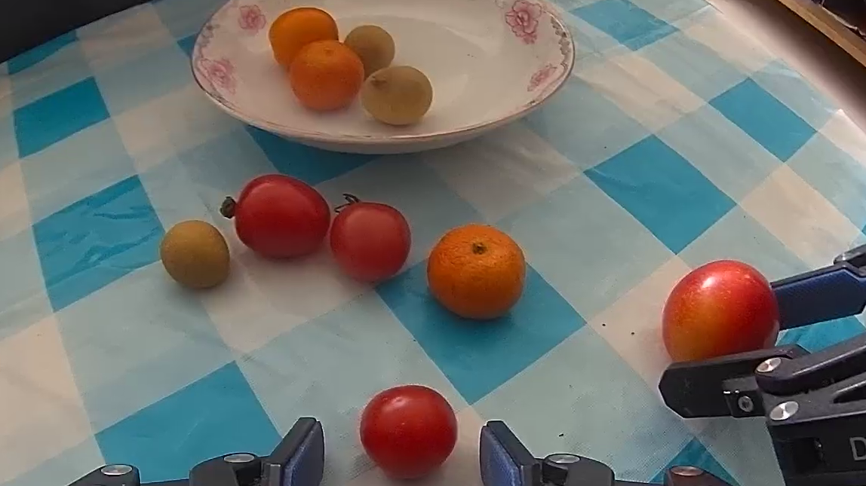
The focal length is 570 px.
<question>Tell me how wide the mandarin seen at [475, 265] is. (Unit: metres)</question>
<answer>0.033</answer>
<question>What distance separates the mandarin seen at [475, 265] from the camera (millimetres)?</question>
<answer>181</answer>
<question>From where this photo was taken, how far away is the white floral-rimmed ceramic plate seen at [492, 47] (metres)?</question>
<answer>0.277</answer>
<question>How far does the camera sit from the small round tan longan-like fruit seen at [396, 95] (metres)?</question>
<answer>0.223</answer>
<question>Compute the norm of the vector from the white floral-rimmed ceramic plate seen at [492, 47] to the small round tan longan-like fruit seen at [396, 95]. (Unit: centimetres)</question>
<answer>9.0</answer>
